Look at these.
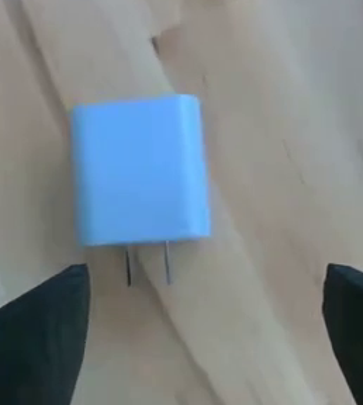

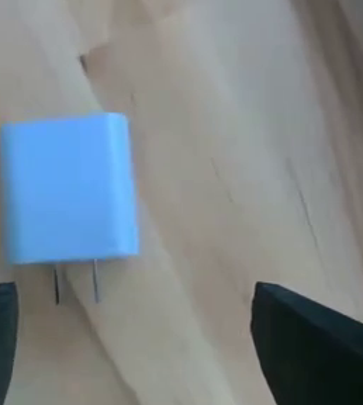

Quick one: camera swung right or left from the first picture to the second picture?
right
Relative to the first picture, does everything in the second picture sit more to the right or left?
left
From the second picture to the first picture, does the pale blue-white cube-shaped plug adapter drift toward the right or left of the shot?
right
